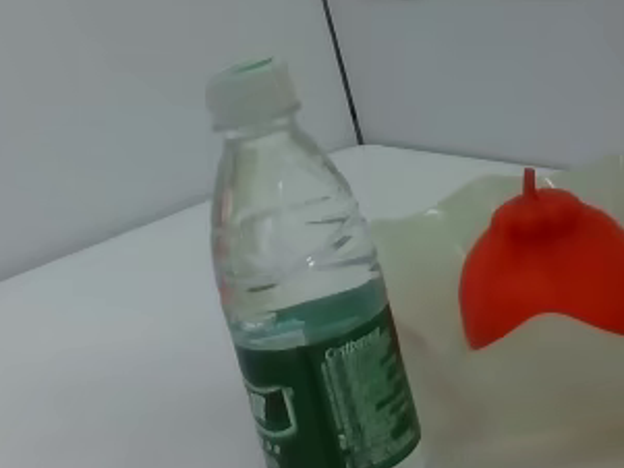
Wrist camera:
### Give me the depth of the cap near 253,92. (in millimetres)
about 433 millimetres

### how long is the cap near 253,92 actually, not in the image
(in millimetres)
about 31 millimetres

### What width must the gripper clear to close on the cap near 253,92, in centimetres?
about 2.1 centimetres

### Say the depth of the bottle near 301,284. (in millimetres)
about 433 millimetres

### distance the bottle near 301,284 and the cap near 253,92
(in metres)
about 0.069 metres

